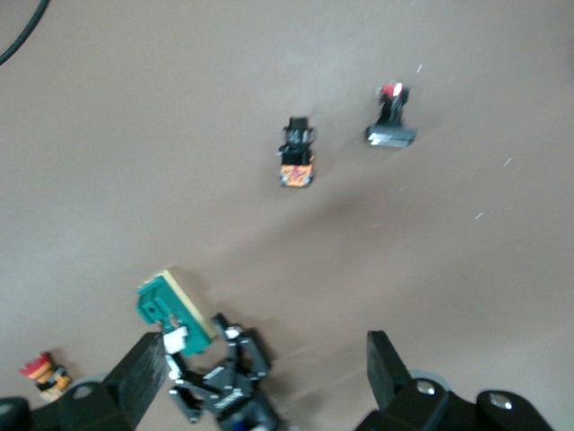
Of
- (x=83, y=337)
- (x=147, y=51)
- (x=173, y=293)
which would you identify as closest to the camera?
(x=147, y=51)

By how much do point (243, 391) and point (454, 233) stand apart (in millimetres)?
342

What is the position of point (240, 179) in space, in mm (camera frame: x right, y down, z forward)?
(-60, -47, 431)

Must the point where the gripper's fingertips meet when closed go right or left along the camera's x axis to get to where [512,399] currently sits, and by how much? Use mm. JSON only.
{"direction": "right", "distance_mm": 73}

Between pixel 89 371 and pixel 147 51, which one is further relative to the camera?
pixel 89 371

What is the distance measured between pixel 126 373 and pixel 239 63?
359 mm

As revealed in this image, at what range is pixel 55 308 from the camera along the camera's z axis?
0.52 meters

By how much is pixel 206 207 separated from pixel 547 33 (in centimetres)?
41.9

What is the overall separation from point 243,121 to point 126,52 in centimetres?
15.8

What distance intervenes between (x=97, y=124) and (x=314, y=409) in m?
0.50

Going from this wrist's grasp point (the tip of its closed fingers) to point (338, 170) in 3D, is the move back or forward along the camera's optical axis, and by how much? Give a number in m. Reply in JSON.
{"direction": "forward", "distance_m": 0.250}

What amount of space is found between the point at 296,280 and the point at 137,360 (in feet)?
1.14

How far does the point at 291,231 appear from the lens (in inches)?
17.45

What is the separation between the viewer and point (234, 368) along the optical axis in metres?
0.47

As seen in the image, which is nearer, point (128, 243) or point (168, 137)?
point (168, 137)

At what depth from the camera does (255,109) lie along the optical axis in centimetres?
40.5

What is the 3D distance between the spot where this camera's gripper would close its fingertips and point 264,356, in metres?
0.34

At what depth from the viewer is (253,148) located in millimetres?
419

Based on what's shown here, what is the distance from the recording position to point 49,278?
509 millimetres

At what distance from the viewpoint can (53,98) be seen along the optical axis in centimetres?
43.0

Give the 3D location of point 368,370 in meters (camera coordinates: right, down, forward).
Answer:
(0.034, 0.065, 0.147)

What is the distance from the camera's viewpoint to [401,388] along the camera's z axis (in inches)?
4.37

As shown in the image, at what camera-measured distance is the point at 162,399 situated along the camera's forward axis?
553mm

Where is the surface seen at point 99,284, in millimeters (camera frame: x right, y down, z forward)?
(-276, 98, 501)

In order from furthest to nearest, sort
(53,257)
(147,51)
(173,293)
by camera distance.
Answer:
1. (53,257)
2. (173,293)
3. (147,51)

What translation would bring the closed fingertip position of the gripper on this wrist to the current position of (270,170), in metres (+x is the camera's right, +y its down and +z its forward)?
(-0.012, -0.117, 0.260)

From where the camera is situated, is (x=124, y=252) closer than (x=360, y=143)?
No
